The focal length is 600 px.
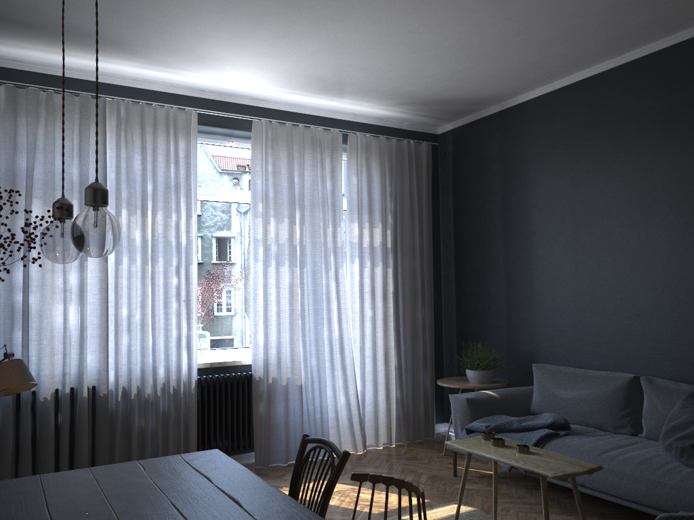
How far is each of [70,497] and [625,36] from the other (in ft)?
13.3

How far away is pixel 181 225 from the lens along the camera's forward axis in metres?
4.46

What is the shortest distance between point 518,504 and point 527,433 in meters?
0.44

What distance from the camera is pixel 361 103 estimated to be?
5206 mm

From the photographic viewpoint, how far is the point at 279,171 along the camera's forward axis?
489cm

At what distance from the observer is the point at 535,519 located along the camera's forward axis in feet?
11.6

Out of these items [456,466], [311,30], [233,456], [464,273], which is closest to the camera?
[311,30]

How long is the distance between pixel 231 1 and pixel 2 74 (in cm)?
187

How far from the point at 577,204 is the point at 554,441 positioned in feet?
6.05

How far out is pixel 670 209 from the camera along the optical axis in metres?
3.95

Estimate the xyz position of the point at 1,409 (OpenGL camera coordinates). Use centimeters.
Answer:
(-222, -90, -386)

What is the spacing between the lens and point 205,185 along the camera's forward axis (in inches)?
197

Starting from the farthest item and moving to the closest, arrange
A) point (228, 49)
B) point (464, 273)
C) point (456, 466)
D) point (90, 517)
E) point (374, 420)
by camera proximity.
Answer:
point (464, 273), point (374, 420), point (456, 466), point (228, 49), point (90, 517)

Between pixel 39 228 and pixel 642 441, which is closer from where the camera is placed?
pixel 642 441

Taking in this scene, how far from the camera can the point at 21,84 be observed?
13.1 ft

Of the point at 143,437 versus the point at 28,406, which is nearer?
the point at 28,406

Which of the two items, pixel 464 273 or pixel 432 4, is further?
pixel 464 273

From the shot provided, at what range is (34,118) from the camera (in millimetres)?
4033

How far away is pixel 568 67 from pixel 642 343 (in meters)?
2.07

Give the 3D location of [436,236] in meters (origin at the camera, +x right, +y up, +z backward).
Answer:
(0.89, 0.33, -5.96)

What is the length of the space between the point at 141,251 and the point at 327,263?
150 centimetres

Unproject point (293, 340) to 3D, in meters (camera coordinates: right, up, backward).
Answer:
(-0.43, -0.58, -4.88)

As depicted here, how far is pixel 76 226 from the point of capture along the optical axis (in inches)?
53.1
